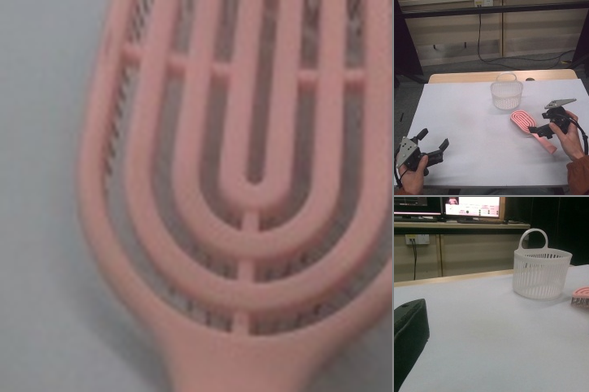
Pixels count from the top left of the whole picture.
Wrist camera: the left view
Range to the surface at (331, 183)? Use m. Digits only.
0.150
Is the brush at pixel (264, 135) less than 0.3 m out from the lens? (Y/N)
Y
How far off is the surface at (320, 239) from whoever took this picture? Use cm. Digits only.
15.2
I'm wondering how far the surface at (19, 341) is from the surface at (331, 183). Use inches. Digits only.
3.2
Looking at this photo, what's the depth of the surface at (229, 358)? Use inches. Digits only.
5.7
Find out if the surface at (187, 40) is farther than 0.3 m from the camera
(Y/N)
N
